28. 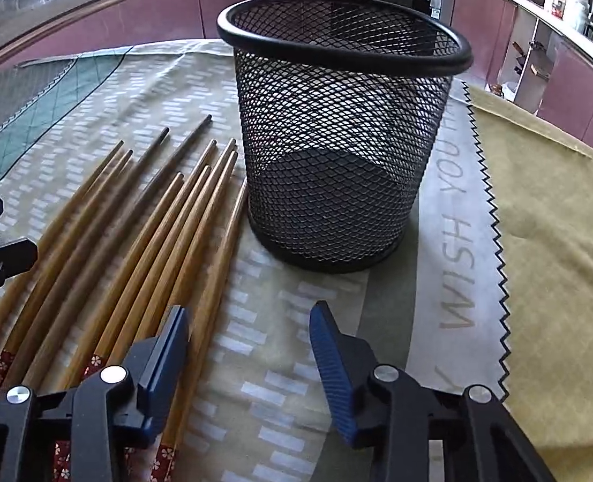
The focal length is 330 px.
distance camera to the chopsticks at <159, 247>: 145 millimeters
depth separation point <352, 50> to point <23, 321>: 43 millimeters
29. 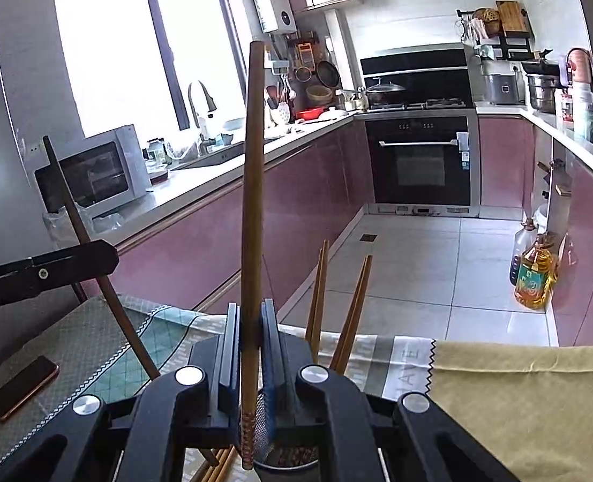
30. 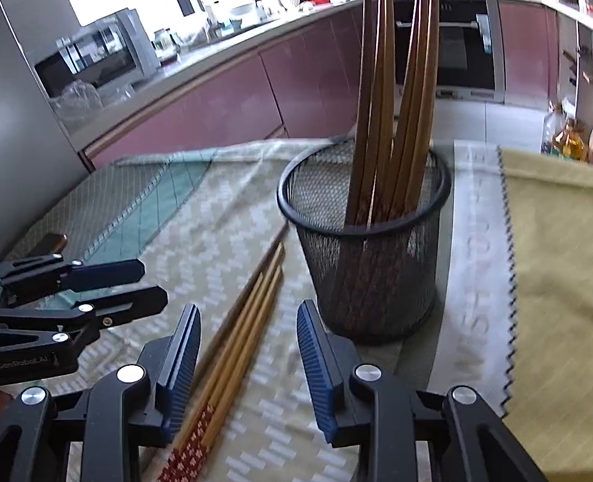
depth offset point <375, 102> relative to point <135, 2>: -985 millimeters
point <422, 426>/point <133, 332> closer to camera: point <422, 426>
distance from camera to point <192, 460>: 155 millimeters
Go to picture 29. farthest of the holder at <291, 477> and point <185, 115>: point <185, 115>
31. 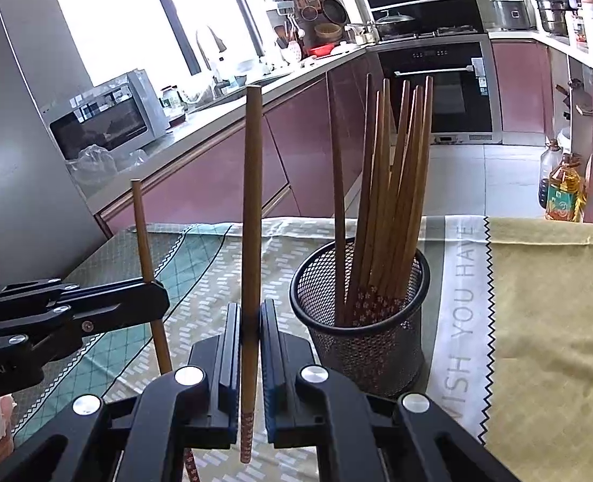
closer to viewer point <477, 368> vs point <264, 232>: point <477, 368>
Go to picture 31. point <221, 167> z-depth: 996 millimeters
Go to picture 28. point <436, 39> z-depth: 104 millimeters
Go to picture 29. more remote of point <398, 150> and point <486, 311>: point <398, 150>
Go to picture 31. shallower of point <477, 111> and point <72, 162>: point <72, 162>
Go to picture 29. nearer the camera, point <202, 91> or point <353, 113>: point <202, 91>
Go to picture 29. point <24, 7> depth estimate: 737 millimeters
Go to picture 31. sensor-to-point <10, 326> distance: 91 millimeters
